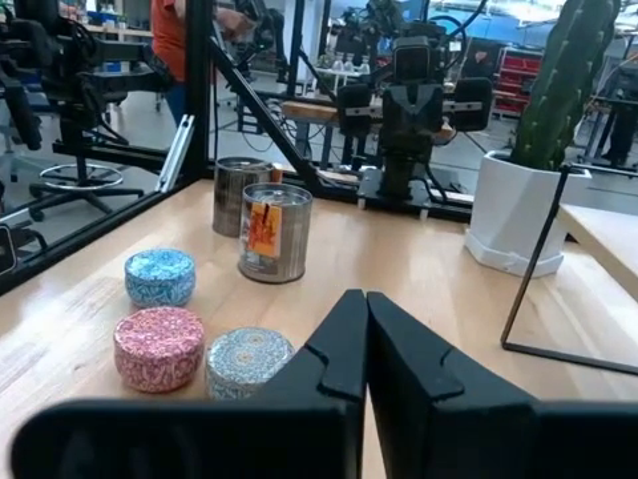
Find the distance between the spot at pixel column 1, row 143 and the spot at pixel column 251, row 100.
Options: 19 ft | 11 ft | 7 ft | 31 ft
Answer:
11 ft
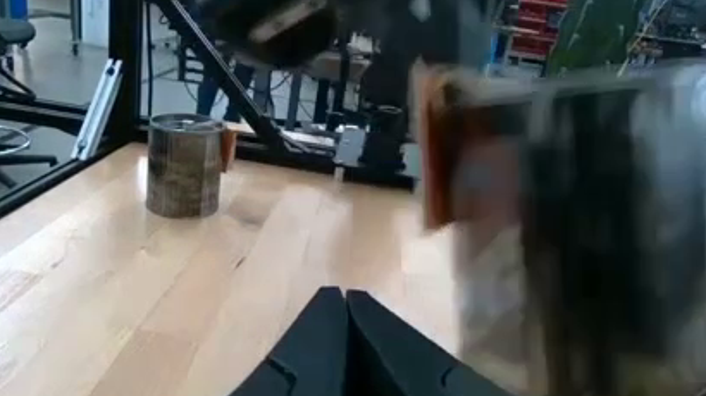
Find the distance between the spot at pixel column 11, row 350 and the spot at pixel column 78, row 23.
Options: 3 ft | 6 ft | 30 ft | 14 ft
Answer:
14 ft
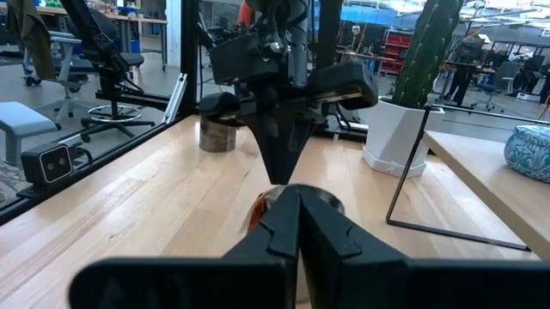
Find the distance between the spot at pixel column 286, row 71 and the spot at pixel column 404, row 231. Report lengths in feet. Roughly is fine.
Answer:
1 ft
